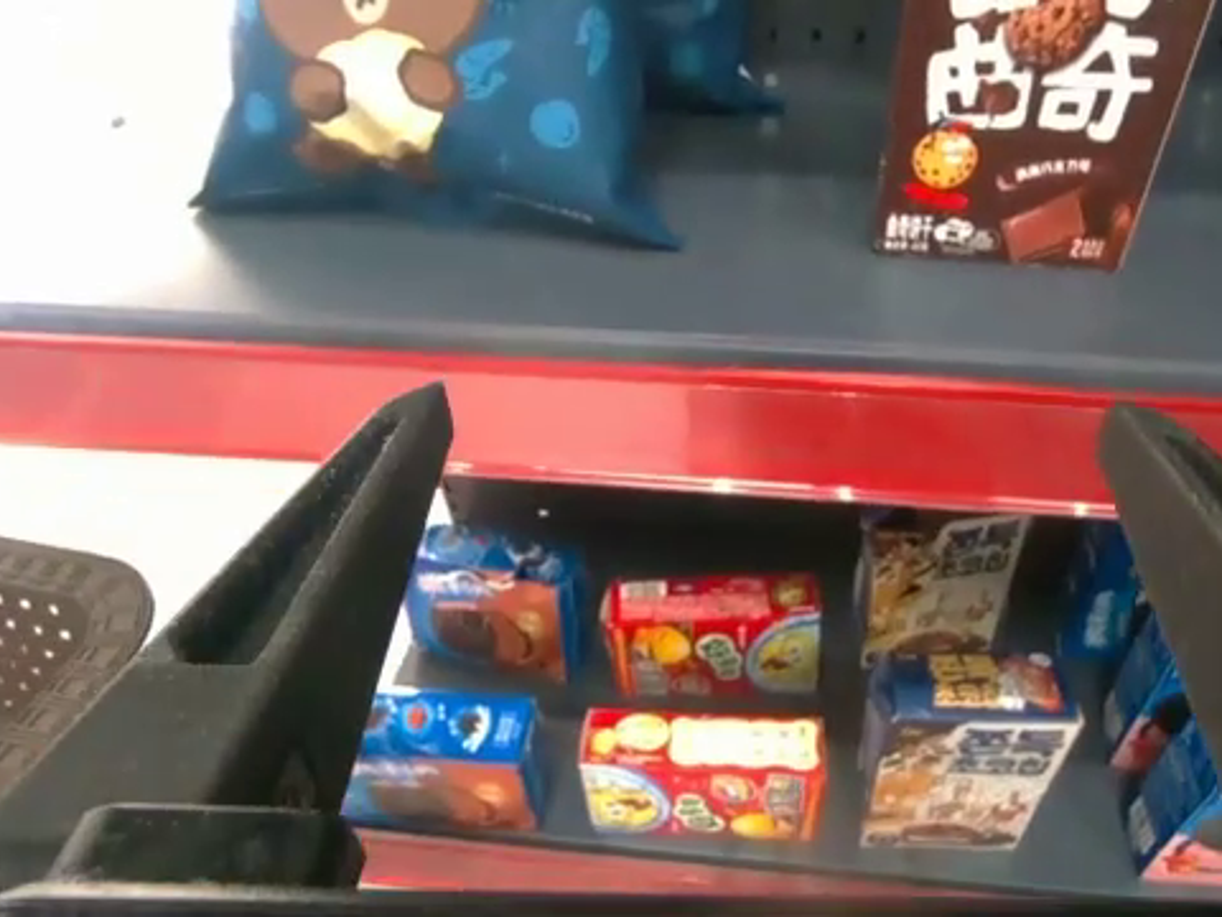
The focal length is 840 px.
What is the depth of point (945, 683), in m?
0.457
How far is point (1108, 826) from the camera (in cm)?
54.6
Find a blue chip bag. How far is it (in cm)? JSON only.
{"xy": [439, 110], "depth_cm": 27.5}
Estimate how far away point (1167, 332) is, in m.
0.274
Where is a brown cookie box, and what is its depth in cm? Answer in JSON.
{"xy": [1039, 80], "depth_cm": 25.9}
